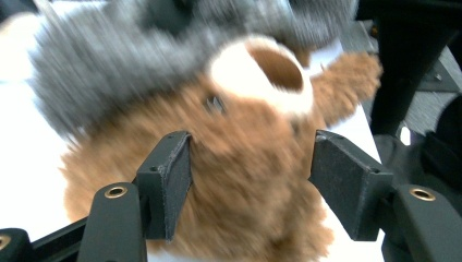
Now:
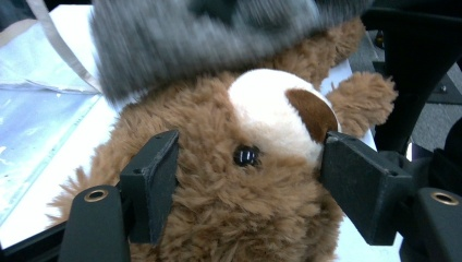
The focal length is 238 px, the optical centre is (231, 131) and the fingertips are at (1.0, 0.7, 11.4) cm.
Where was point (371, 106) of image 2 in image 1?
[357, 77]
